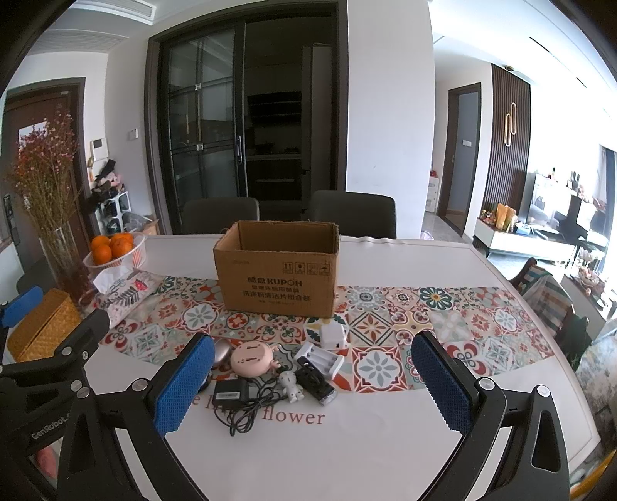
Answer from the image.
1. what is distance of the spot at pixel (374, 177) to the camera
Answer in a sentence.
From the viewpoint of this photo, the spot at pixel (374, 177) is 4.9 ft away.
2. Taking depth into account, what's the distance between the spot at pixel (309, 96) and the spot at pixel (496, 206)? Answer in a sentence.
Going straight from the spot at pixel (309, 96) to the spot at pixel (496, 206) covers 7.8 ft.
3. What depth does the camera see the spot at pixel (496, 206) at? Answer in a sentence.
In this image, the depth of the spot at pixel (496, 206) is roughly 7.0 ft.
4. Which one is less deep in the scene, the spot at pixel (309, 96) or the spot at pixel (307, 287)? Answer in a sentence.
When the spot at pixel (309, 96) and the spot at pixel (307, 287) are compared by distance to the camera, the closer is the spot at pixel (307, 287).
